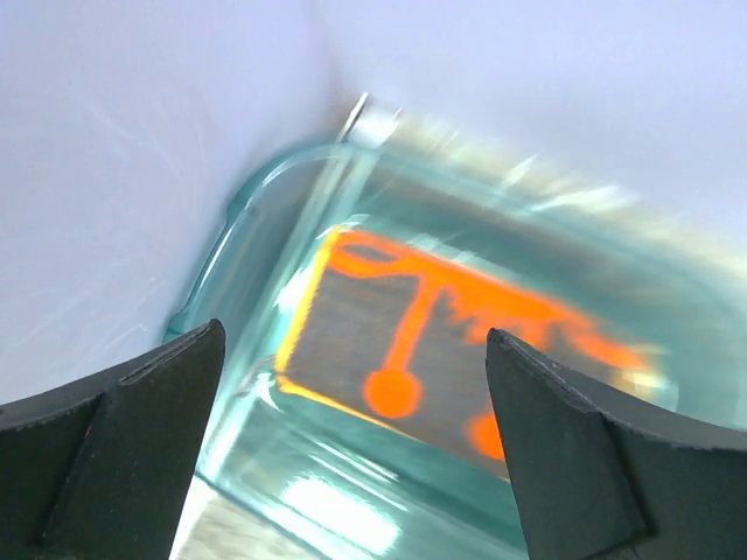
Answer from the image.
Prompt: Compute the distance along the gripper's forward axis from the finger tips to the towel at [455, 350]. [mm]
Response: 97

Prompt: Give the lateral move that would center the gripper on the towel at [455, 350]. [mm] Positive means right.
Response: +67

